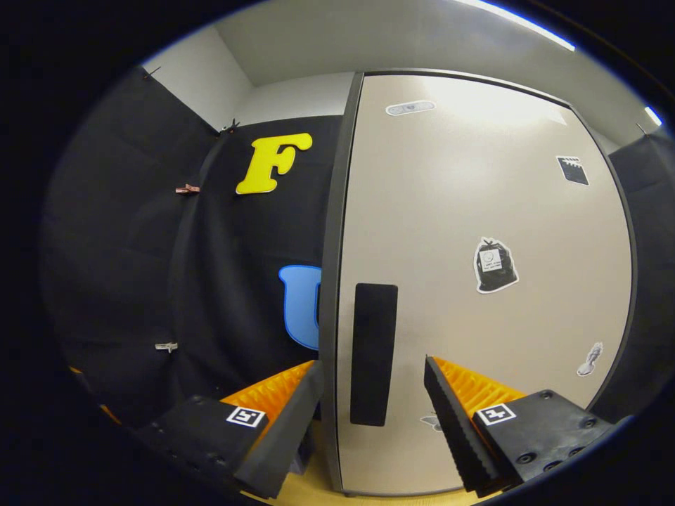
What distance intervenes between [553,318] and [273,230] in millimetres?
753

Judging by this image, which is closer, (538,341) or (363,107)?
(538,341)

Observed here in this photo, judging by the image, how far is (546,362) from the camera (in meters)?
0.118

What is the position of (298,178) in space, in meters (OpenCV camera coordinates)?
(-0.146, -0.299, 0.763)

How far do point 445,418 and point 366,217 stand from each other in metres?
0.179

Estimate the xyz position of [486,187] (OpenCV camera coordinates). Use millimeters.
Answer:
(134, -70, 166)

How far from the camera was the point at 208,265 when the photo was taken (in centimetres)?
75.3

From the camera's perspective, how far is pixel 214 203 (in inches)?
31.74

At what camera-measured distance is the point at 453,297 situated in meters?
0.161

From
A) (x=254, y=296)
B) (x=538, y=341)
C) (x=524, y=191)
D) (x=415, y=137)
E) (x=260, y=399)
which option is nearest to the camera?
(x=260, y=399)

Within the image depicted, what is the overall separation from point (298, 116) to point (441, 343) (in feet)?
3.699

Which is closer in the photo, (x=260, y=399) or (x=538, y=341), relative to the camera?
(x=260, y=399)

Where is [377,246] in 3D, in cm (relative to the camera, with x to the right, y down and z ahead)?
(3.3, -0.6, 18.8)

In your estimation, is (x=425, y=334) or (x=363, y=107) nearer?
(x=425, y=334)

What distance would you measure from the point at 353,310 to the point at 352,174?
145 millimetres

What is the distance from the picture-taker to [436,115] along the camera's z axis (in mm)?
193

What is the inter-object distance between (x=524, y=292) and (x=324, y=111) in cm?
109.5

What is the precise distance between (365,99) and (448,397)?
34.1cm

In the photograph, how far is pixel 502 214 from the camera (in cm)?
15.8

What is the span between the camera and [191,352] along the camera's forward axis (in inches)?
27.16

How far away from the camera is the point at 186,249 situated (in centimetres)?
75.8

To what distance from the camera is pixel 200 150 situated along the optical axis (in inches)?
32.83

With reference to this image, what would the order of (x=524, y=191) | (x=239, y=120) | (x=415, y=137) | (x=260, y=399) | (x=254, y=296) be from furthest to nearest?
(x=239, y=120), (x=254, y=296), (x=415, y=137), (x=524, y=191), (x=260, y=399)
